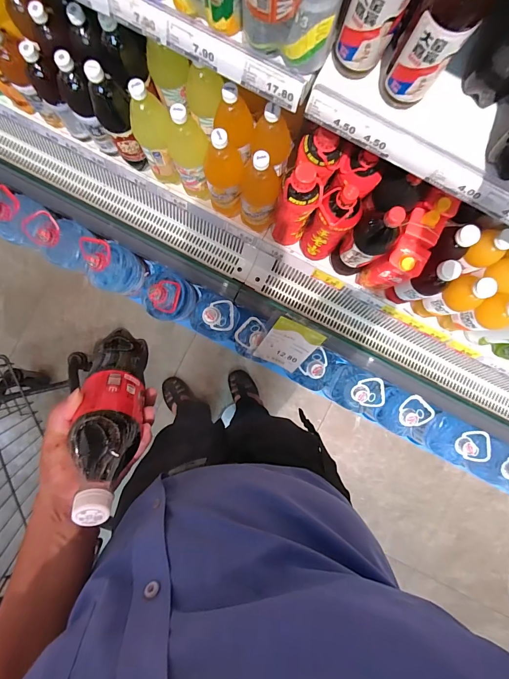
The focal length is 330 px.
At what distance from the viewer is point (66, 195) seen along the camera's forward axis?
1.063 meters

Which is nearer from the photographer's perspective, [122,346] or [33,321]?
[122,346]

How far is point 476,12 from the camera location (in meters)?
0.351

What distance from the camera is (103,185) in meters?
0.970

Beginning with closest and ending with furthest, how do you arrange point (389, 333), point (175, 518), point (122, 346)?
1. point (175, 518)
2. point (122, 346)
3. point (389, 333)

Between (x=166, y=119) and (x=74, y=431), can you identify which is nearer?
(x=74, y=431)

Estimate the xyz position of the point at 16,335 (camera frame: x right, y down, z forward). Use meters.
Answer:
(-0.889, -0.014, 1.246)

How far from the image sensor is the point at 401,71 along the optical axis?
0.434m

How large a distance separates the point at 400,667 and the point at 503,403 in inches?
38.08

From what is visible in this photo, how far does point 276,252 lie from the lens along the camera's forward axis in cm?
90.4

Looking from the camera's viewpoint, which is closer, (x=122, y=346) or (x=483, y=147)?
(x=122, y=346)

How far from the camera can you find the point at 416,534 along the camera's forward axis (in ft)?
4.153

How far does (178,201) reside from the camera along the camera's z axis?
89.3 centimetres

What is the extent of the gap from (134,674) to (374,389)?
3.024 ft

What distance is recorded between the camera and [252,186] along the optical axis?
0.689 meters

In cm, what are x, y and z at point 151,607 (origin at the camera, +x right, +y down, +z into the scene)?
(-7.7, 19.9, 24.8)

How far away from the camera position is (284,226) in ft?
2.515

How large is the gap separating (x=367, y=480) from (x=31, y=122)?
155.8 centimetres

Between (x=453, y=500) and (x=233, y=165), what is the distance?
4.535 ft

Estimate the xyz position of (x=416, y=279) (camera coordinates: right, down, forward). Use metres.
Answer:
(0.359, -0.133, 0.738)

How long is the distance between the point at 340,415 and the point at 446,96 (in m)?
1.009

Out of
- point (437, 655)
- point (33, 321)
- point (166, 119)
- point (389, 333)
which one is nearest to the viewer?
point (437, 655)

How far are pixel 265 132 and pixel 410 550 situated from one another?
1.486 m
